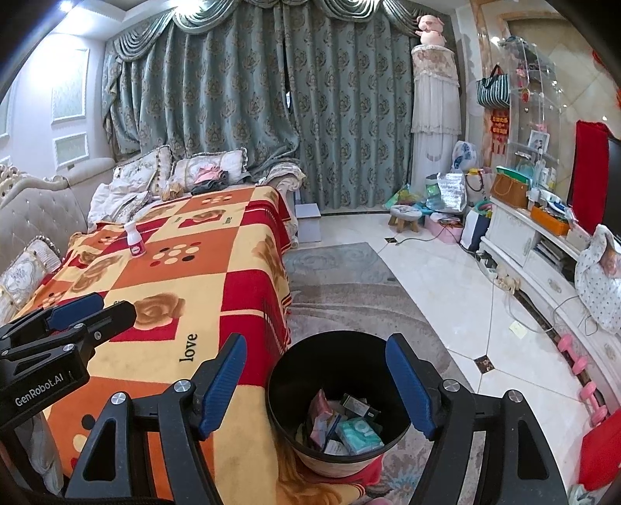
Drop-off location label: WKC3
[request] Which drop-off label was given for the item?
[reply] WKC3
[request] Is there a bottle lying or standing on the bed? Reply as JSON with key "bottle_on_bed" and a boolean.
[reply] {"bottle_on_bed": true}
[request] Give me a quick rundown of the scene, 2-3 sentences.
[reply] A bedroom with a large bed under a patterned red, orange and yellow cover, in front of long grey-green curtains. A cluttered white cabinet runs along the right side, with more items piled on the tiled floor near it. In the foreground, black gripper parts with blue pads sit around an open bin with some packaging inside.
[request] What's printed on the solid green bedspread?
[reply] It's not solid green; it's red, orange and yellow, with flowers and the word "love".
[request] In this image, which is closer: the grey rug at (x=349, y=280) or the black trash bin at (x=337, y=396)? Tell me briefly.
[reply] The black trash bin is closer.
